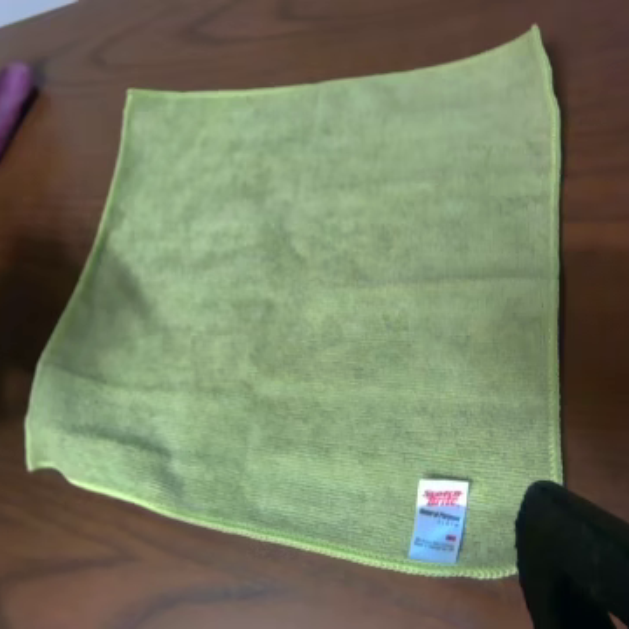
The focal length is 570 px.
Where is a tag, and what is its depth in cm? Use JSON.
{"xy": [442, 495], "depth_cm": 25.3}
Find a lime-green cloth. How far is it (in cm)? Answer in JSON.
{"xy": [299, 360], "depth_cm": 31.3}
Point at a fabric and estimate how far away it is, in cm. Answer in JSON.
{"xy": [7, 88], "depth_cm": 55.2}
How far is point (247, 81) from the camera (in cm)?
44.0
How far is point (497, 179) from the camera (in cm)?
30.8
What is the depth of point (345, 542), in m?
0.260
